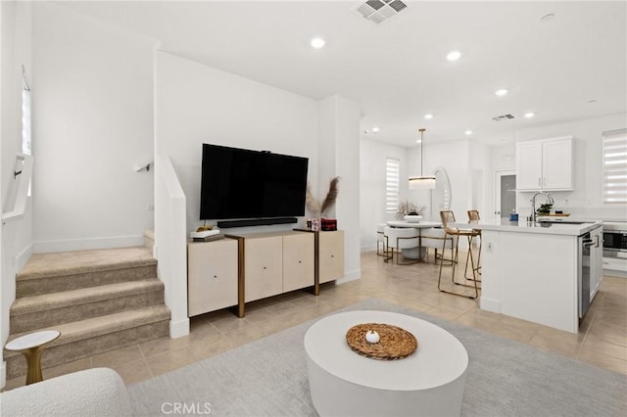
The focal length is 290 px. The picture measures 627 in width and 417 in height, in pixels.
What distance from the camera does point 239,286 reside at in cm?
320

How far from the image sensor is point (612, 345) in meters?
2.54

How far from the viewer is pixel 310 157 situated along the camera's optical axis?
459 centimetres

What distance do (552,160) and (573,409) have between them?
18.4 feet

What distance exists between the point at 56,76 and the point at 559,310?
6.33 meters

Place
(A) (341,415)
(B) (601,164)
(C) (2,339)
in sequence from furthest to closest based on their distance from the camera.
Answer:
(B) (601,164)
(C) (2,339)
(A) (341,415)

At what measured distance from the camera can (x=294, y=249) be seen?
3697 millimetres

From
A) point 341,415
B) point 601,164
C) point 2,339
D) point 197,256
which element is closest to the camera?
point 341,415

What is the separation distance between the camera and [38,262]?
2963mm

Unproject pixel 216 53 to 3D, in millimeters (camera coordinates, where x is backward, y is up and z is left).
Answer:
(-3219, 1724, 1082)

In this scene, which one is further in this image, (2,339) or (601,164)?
(601,164)

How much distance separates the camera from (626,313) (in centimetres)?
326

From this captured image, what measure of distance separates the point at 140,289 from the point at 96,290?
0.36 m

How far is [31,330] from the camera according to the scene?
2307 millimetres

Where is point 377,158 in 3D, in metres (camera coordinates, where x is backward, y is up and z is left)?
(-7.75, 1.35, -1.72)

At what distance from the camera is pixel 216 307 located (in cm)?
301

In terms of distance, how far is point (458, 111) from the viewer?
5.23 meters

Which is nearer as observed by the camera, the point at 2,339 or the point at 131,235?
the point at 2,339

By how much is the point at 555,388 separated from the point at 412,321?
997 mm

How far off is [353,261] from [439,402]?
3313 millimetres

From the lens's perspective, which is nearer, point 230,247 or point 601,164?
point 230,247

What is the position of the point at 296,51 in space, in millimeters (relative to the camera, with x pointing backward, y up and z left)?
(-3170, 1719, 187)

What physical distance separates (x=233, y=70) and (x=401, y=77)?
7.13 feet
